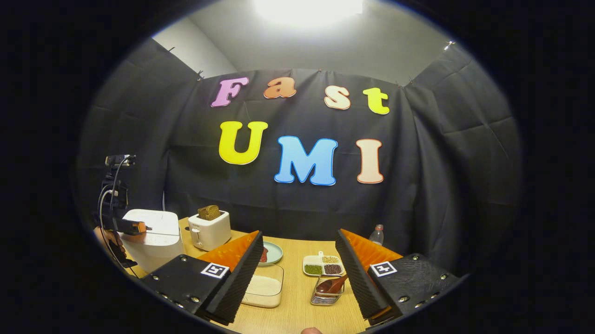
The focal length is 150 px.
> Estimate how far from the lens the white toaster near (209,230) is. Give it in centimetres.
46.1 centimetres, roughly.
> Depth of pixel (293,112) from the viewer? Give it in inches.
It's 35.5 inches away.
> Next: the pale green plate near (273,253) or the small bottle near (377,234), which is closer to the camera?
I'd say the small bottle.
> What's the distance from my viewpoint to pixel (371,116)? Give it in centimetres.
Its depth is about 90.2 centimetres.
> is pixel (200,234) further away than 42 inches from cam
no
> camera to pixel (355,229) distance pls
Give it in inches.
31.3 inches.
